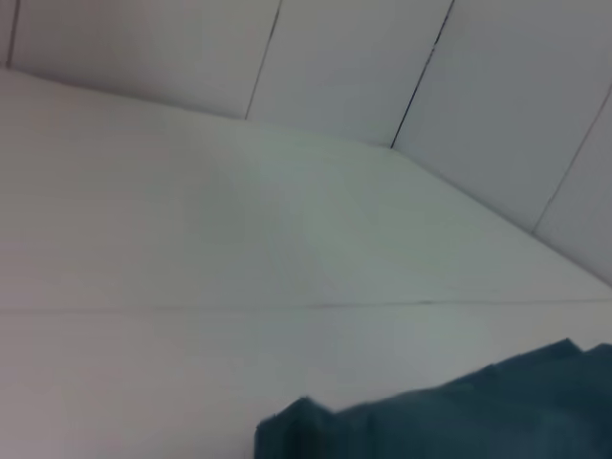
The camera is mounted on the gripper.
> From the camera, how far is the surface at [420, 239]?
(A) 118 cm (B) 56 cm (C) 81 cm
(C) 81 cm
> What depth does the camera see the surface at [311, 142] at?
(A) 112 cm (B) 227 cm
(A) 112 cm
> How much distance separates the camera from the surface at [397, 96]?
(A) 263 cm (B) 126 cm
(B) 126 cm
